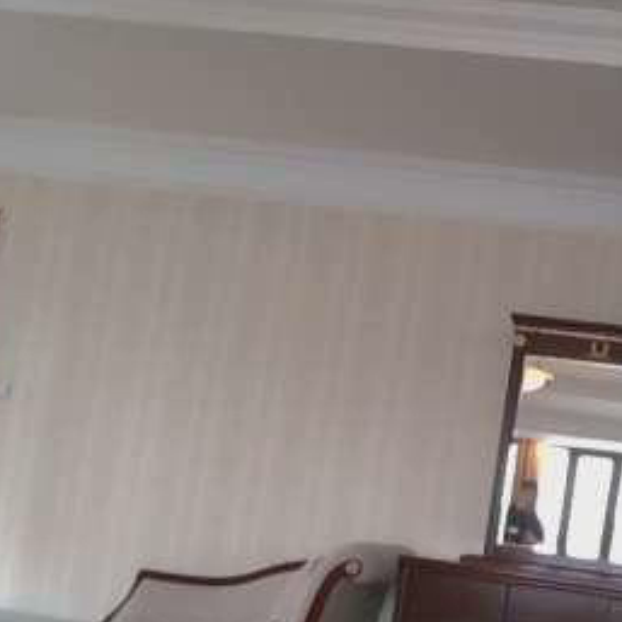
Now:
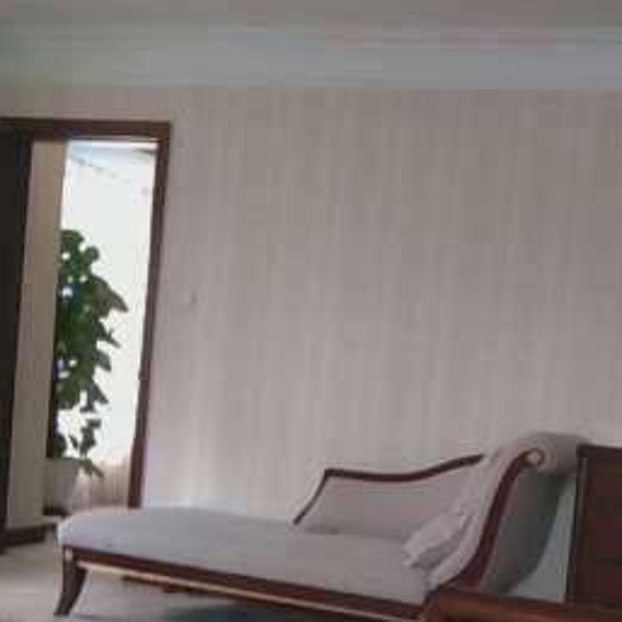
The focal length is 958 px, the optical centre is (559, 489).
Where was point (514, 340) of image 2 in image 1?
[343, 448]
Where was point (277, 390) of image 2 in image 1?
[92, 487]
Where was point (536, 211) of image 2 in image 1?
[370, 325]
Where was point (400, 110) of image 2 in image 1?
[240, 218]
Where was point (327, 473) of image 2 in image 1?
[142, 574]
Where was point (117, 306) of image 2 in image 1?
out of view
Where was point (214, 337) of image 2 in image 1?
[27, 429]
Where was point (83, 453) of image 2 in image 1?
out of view
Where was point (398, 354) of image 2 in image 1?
[223, 456]
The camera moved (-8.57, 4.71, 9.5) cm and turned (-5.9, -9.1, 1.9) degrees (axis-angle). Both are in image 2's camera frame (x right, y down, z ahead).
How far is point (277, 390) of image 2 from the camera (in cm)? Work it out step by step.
Same point in image 1: (92, 487)
Lens distortion: small
Corrected for the turn = (92, 487) rotated by (5.9, 9.1, -1.9) degrees = (265, 403)
Shift in y = 403 - 390 = 13 px
Pixels from centre = 403 - 489 = -86 px
Depth = (focal length * move down - pixels from centre * move ahead) / shift = (958 * 4.71 - (-86) * 9.5) / 13 = (4512.18 - (-817)) / 13 = 5329.18 / 13 = 409.9 cm
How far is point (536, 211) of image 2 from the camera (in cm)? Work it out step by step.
Same point in image 1: (370, 325)
Lens distortion: small
Corrected for the turn = (370, 325) rotated by (5.9, 9.1, -1.9) degrees = (515, 229)
Shift in x = 515 - 536 = -21 px
Pixels from centre = 515 - 559 = -44 px
Depth = (focal length * move right - pixels from centre * move ahead) / shift = (958 * (-8.57) - (-44) * 9.5) / (-21) = (-8210.06 - (-418)) / (-21) = -7792.06 / (-21) = 371.1 cm
